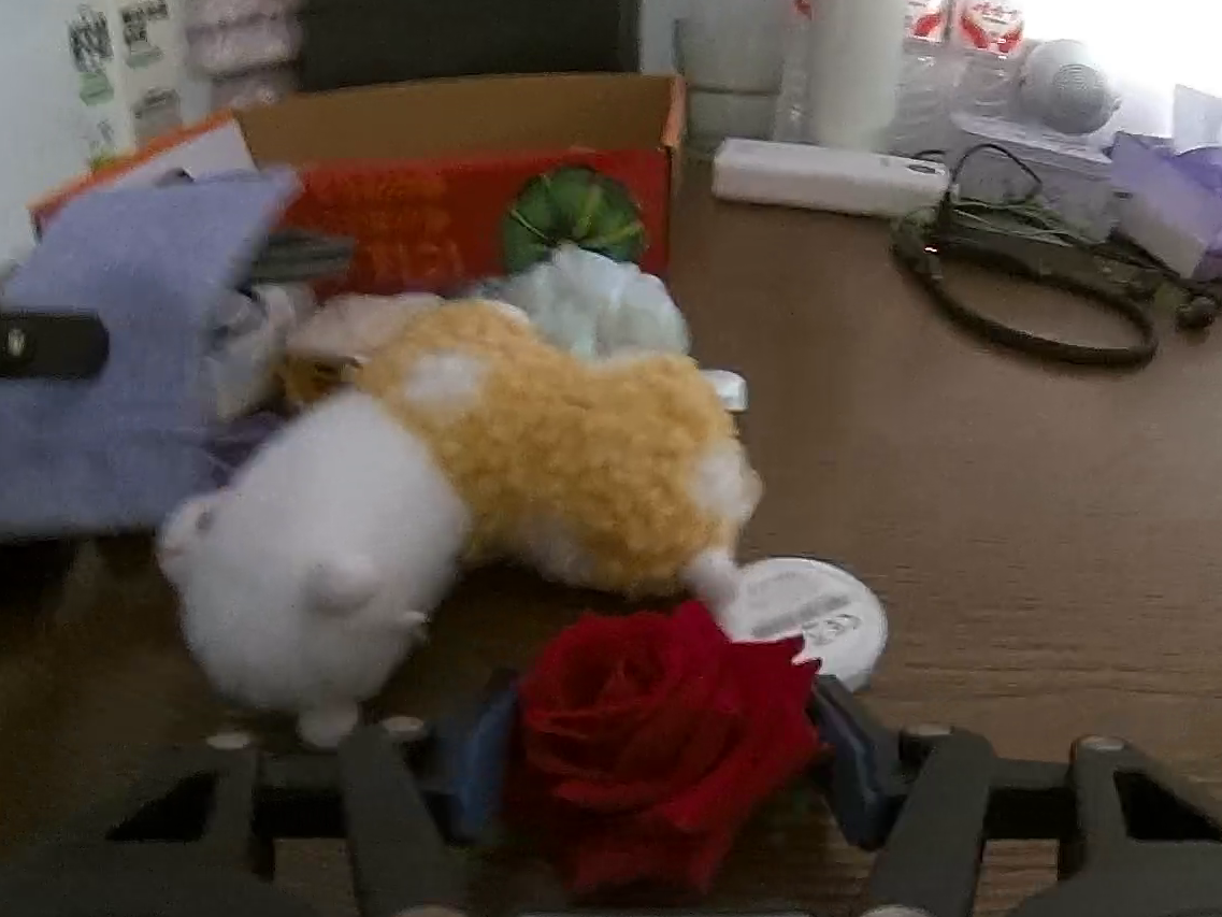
farther of the red rose and the white round lid: The white round lid
the red rose width across: 4 cm
